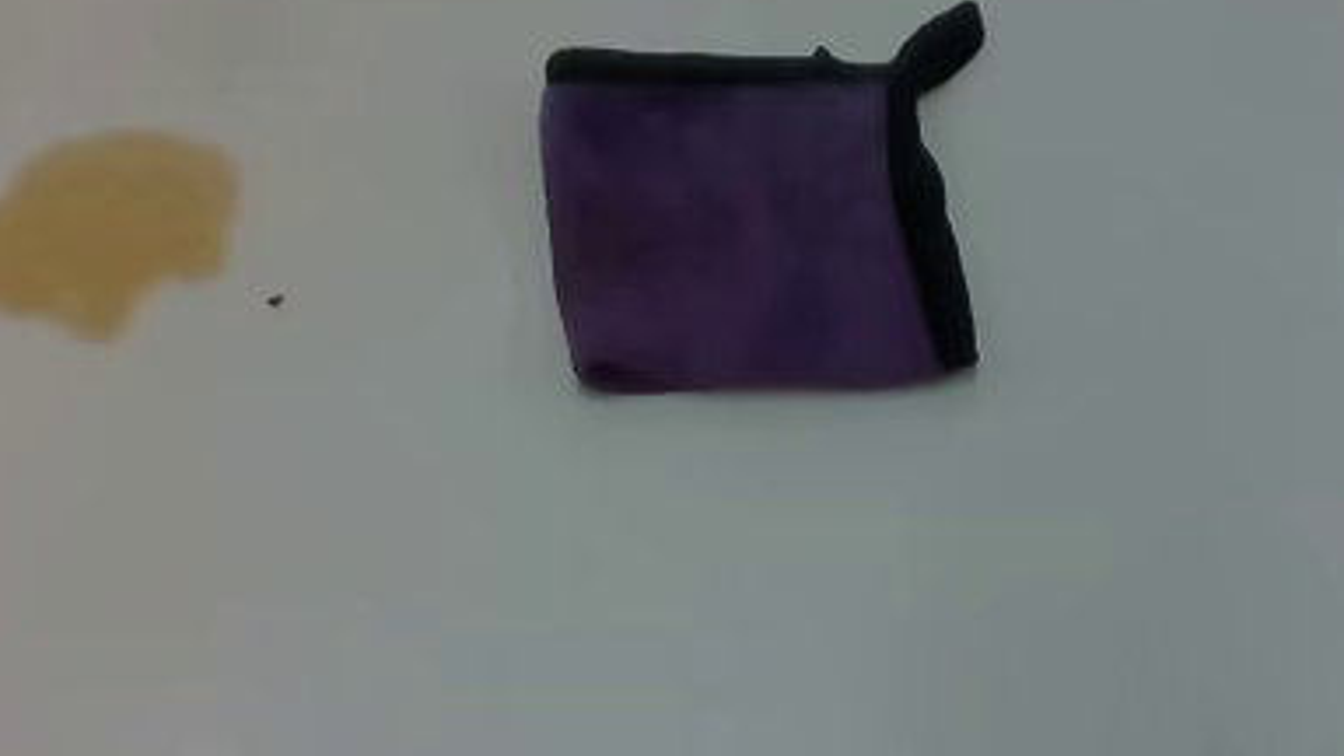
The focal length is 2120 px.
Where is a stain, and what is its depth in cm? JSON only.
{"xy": [92, 232], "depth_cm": 60.5}
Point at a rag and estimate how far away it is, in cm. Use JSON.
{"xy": [754, 232], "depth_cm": 59.5}
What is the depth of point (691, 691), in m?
0.530
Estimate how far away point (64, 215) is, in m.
0.608
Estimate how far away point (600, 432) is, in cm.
57.2
